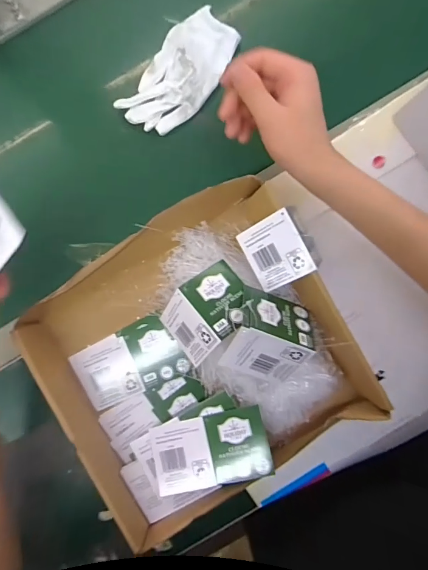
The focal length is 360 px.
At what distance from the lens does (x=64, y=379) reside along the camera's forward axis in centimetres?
39.6

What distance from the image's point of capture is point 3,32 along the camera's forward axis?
1.409 ft

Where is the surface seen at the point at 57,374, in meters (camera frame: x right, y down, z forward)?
(-0.172, 0.098, 0.392)

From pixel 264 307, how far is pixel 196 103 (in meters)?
0.257

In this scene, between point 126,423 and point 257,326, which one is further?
point 126,423

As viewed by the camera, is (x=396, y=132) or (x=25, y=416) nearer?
(x=396, y=132)

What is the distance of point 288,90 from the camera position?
1.065 ft

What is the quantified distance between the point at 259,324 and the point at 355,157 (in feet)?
0.780

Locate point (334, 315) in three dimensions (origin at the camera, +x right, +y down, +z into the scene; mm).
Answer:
(123, 31, 364)

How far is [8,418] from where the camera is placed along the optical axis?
1.447 ft

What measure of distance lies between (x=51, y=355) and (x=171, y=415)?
0.150 metres

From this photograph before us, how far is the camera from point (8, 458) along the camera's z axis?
0.432m

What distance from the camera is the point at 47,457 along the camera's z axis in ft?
1.470

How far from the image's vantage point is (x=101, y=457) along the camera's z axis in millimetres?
392

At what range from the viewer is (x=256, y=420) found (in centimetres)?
37.6

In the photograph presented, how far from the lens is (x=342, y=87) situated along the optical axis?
1.015 meters

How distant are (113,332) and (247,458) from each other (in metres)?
0.203

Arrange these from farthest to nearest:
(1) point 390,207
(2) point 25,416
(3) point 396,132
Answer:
(2) point 25,416 → (3) point 396,132 → (1) point 390,207

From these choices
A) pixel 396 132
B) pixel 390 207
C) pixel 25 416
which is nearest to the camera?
pixel 390 207

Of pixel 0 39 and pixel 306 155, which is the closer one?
pixel 306 155

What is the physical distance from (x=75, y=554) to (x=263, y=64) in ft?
1.845

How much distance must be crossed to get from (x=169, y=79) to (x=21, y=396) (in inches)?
16.92

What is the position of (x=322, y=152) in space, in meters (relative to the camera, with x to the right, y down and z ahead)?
(0.100, -0.122, 0.329)
